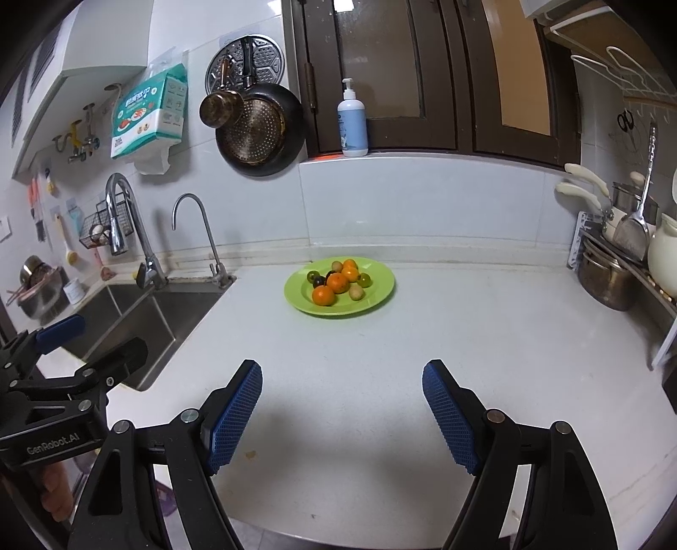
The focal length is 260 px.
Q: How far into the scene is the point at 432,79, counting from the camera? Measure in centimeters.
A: Roughly 43.1 centimeters from the viewpoint.
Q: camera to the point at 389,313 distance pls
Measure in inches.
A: About 17.9 inches.
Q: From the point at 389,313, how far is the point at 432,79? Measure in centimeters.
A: Straight line: 55.0 centimeters.
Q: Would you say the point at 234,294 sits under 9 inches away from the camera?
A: No
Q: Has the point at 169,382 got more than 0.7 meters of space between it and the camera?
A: No
